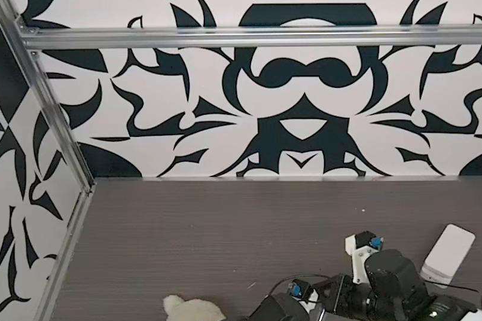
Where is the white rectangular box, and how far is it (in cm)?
(452, 245), 103.6 cm
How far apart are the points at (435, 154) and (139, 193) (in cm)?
81.6
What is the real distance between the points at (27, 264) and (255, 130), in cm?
61.6
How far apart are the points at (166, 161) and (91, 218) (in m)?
0.243
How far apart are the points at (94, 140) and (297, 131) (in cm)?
52.0
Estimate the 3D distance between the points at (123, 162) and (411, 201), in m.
0.782
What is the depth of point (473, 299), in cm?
61.5
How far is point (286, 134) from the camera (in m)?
1.163
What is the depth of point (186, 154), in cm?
121.0
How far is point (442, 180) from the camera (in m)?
1.276
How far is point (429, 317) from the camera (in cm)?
61.0
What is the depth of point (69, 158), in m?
1.173
